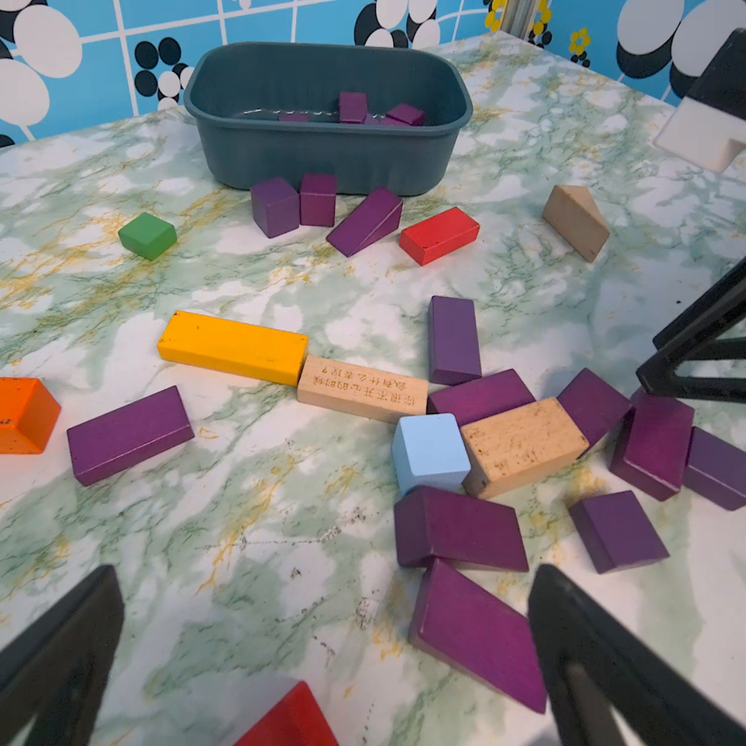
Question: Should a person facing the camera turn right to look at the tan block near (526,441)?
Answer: no

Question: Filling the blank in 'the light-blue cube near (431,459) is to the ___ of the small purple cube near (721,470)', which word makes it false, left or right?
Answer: right

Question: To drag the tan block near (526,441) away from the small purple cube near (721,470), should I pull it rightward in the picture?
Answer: no

